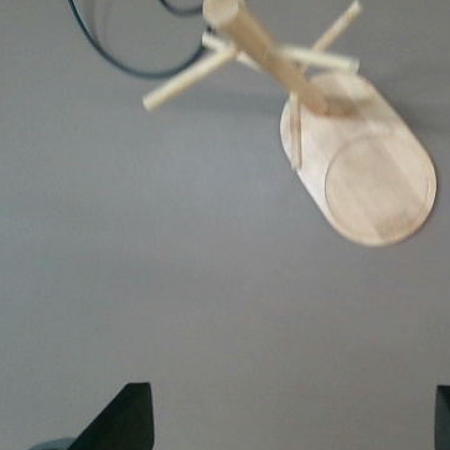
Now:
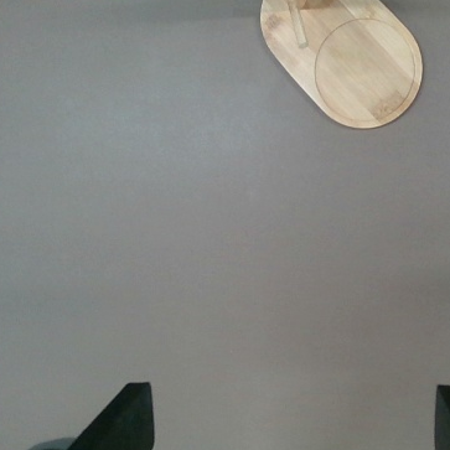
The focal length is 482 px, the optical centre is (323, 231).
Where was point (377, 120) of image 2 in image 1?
[381, 238]
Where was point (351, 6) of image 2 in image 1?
[371, 121]
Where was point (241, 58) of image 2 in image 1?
[257, 155]
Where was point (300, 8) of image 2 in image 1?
[320, 116]
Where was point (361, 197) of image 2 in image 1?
[354, 313]
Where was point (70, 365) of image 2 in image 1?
[48, 419]
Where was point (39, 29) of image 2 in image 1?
[82, 101]
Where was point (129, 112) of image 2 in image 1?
[146, 189]
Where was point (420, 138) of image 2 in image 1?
[425, 263]
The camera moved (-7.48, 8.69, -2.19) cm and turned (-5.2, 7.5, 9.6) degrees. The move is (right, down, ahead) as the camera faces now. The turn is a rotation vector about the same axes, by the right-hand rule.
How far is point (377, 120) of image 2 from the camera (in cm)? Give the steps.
In image 1: (381, 238)
Lens distortion: small
With the camera's turn undone = (381, 238) rotated by (5.2, -7.5, -9.6) degrees = (315, 190)
Parallax in y = 190 - 120 = 70 px
Pixels from centre = 190 - 231 = -41 px
Depth = (focal length * move down - pixels from centre * move ahead) / parallax = (482 * 8.69 - (-41) * (-2.19)) / 70 = (4188.58 - 89.79) / 70 = 4098.79 / 70 = 58.6 cm
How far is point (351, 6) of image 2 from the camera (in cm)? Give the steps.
In image 1: (371, 121)
Lens distortion: small
With the camera's turn undone = (371, 121) rotated by (5.2, -7.5, -9.6) degrees = (285, 73)
Parallax in y = 73 - 6 = 67 px
Pixels from centre = 73 - 231 = -158 px
Depth = (focal length * move down - pixels from centre * move ahead) / parallax = (482 * 8.69 - (-158) * (-2.19)) / 67 = (4188.58 - 346.02) / 67 = 3842.56 / 67 = 57.4 cm
